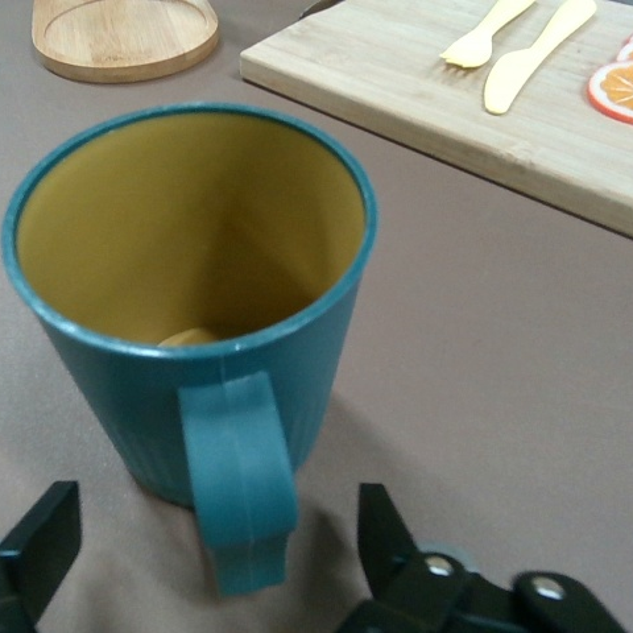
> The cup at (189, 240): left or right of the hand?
From what I can see, left.
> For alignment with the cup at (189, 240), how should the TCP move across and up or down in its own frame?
Shift 10 mm to the left and 88 mm up.
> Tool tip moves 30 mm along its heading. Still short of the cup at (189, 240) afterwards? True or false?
false
